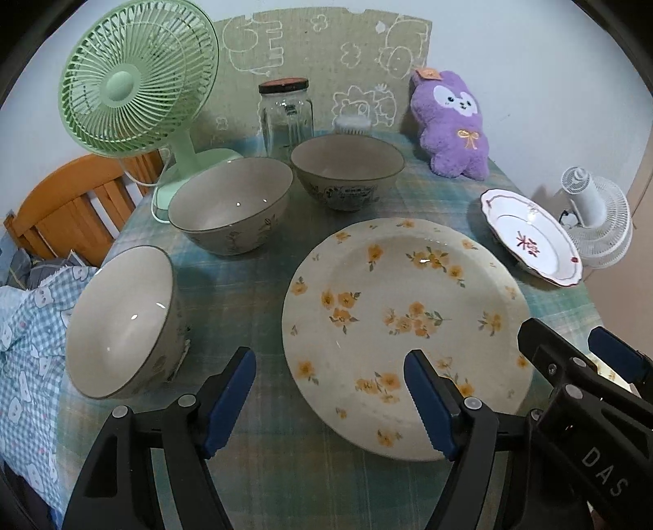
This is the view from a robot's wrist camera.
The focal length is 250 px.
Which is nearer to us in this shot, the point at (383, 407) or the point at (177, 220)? The point at (383, 407)
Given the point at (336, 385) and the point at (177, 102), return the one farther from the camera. The point at (177, 102)
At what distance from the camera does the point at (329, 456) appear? 143 mm
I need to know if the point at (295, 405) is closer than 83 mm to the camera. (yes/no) No
